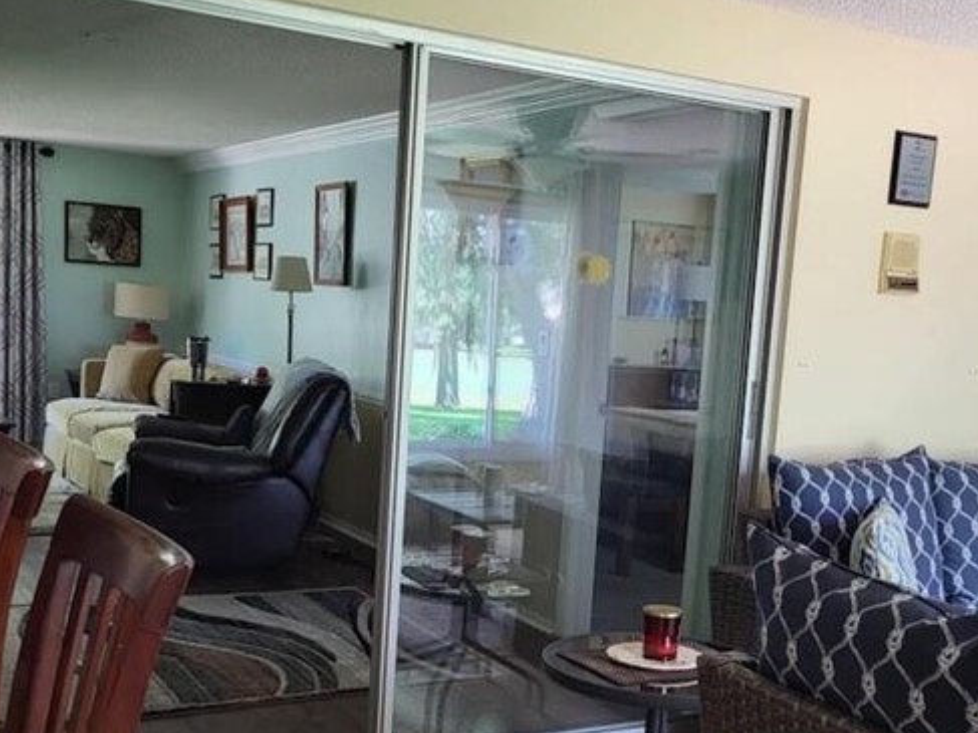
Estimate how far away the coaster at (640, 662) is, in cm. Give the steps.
Opposite edges: (605, 654), (699, 659)
True size ~ 23.2 cm
Size in pixels = sqrt((699 - 605)**2 + (659 - 654)**2) = 94 px
Focal length ~ 1270 px
Distance = focal length * true size / size in pixels = 1270 * 23.2 / 94 = 313.4 cm
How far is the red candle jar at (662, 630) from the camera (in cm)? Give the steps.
Opposite edges: (662, 605), (662, 662)
True size ~ 14.2 cm
Size in pixels = 662 - 605 = 57 px
Distance = focal length * true size / size in pixels = 1270 * 14.2 / 57 = 316.4 cm
